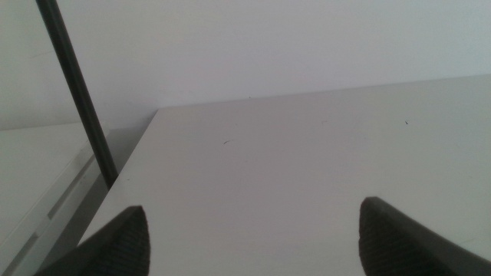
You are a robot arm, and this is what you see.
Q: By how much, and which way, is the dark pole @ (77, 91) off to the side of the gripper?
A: 207 millimeters left.
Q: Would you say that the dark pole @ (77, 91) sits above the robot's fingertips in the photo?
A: Yes.
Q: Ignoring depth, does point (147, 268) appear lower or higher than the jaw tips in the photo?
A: Lower.
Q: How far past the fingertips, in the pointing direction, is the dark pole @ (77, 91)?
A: ~317 millimeters.
